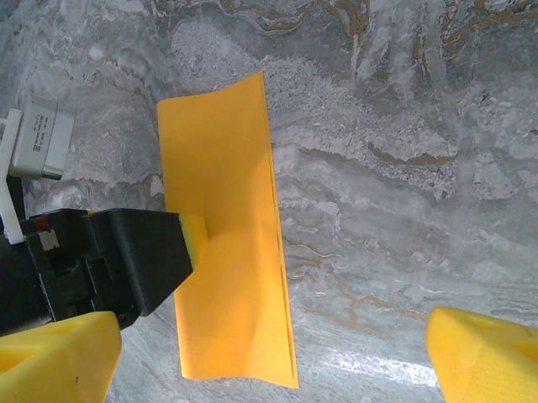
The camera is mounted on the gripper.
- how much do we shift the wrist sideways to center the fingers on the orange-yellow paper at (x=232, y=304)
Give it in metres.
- 0.027 metres left
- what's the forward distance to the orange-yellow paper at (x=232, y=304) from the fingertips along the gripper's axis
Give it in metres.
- About 0.107 metres
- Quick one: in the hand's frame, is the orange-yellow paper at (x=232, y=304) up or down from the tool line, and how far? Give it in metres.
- 0.090 metres down
